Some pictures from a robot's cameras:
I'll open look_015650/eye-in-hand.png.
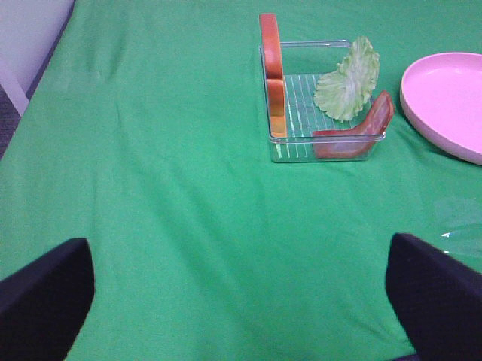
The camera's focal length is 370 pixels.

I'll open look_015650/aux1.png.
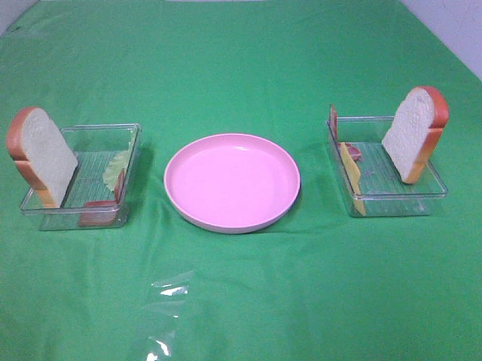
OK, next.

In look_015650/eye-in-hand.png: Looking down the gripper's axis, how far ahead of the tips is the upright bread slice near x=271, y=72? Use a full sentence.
The fingertips would draw even with the upright bread slice near x=271, y=72 after a forward move of 0.320 m.
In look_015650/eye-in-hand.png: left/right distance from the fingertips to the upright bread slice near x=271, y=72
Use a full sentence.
With respect to the gripper tips, the lateral displacement of the upright bread slice near x=271, y=72 is 0.040 m right.
